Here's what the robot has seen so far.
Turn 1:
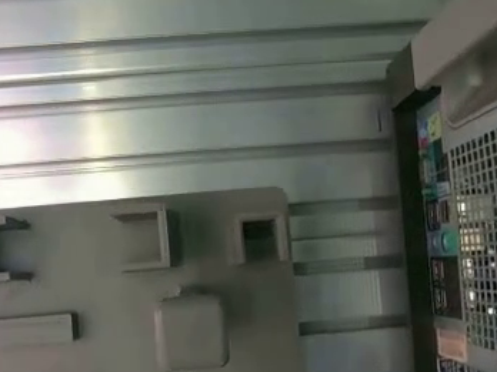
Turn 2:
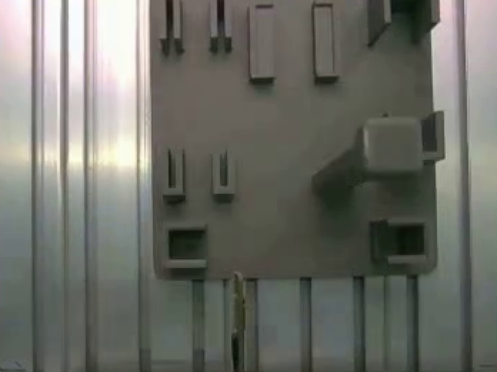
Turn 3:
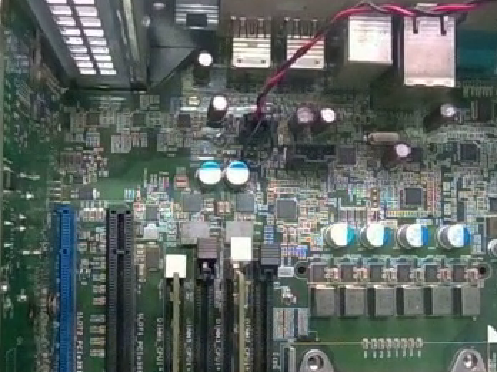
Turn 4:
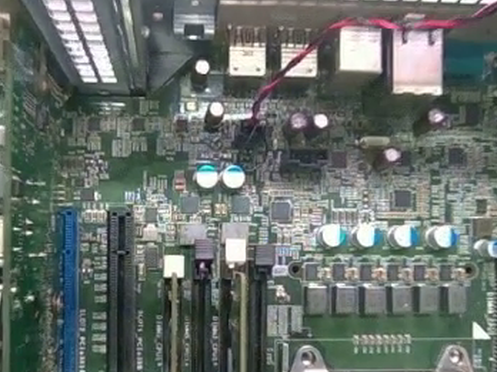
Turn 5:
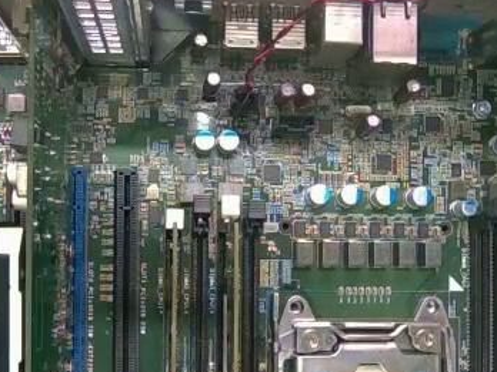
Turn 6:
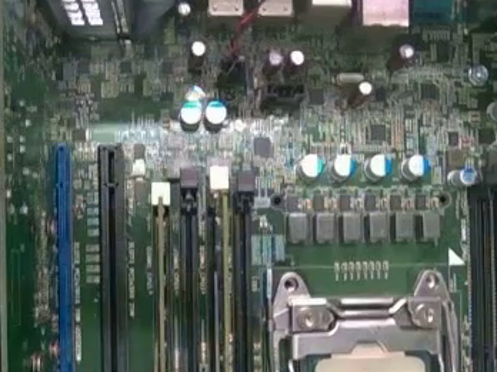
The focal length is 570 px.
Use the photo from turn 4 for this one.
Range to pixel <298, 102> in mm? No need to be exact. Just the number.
214
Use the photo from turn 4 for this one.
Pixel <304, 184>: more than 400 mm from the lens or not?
No
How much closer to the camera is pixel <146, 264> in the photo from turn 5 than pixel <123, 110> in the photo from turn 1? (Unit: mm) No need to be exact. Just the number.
160
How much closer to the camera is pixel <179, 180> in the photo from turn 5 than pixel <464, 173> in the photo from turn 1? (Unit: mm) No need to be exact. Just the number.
94
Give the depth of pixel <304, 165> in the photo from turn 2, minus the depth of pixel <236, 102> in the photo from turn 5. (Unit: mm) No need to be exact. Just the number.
201
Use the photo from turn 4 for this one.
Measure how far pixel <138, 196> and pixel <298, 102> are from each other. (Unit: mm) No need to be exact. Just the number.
68
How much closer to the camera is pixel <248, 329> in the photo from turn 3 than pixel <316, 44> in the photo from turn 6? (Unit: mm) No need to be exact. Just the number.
39
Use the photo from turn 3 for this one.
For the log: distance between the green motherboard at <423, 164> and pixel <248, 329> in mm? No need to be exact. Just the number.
87
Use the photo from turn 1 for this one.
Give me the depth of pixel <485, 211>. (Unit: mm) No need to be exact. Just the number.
298
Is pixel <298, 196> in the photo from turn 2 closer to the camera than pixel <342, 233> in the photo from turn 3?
No
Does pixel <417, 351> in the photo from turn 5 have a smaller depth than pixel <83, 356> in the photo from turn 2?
Yes
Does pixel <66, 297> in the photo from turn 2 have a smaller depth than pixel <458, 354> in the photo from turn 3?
No
